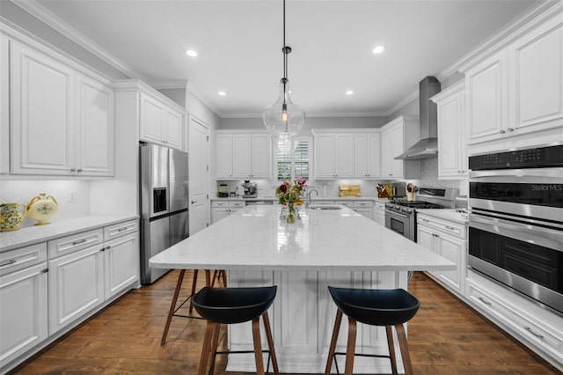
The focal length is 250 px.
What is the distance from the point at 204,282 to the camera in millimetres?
3188

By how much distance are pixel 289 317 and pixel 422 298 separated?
6.26 feet

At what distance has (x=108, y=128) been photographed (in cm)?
294

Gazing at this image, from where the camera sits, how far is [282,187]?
2.40 metres

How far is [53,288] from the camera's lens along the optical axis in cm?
196

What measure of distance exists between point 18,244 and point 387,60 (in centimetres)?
410

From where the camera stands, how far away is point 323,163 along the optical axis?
5609mm

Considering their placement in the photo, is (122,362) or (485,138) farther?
(485,138)

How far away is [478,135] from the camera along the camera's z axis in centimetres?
235

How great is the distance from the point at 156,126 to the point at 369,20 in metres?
2.83

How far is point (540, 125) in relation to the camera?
1.76 m

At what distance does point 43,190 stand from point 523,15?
490 cm

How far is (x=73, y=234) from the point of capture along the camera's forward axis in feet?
7.05

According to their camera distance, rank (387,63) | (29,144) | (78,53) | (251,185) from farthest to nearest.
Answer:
(251,185)
(387,63)
(78,53)
(29,144)

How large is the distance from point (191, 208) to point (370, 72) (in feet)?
11.6

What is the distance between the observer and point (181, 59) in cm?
331

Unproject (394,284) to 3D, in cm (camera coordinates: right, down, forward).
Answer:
(72, 62, 161)

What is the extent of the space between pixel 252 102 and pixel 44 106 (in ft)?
11.3

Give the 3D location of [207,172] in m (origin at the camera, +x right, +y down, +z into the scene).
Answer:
(-1.51, -0.30, 5.14)

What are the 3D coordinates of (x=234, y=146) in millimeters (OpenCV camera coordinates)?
(-1069, -929, 5738)

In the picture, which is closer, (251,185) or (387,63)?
(387,63)

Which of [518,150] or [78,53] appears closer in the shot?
[518,150]

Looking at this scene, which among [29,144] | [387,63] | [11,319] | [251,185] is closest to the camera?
[11,319]
